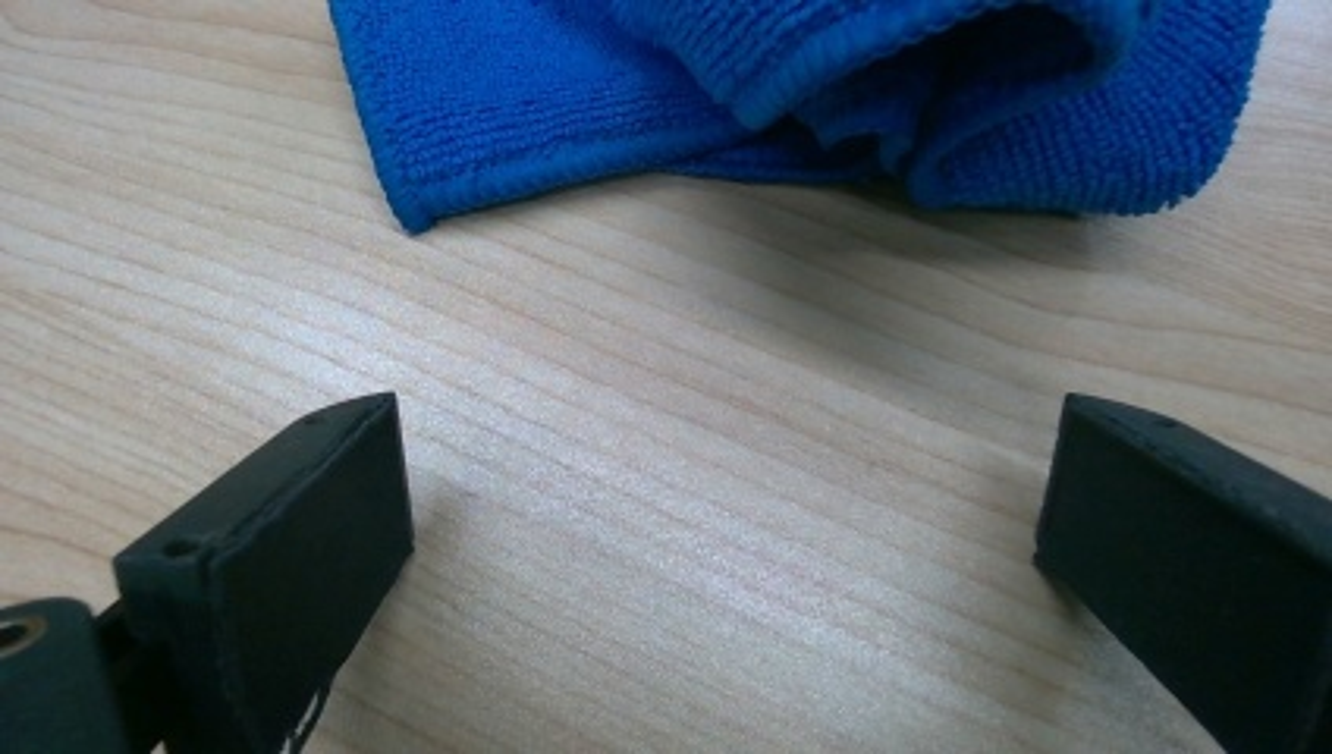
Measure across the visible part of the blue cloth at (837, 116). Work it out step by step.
Actual size ≈ 17.9 cm
Edges: (362, 116), (1239, 116)
Size in the image = 1239 - 362 = 877 px
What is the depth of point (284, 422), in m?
0.14
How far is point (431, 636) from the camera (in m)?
0.12
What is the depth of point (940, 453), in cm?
13.7
